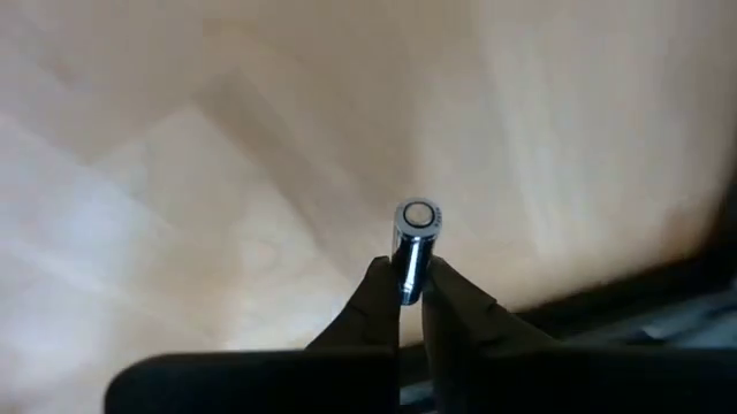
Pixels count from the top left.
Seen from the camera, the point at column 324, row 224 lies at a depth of 4.2 inches.
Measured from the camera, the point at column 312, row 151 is 3.4 inches away.
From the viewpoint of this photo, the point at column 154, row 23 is 2.5 inches away.
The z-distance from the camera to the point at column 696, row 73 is 3.2 inches.
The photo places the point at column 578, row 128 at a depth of 3.6 inches.
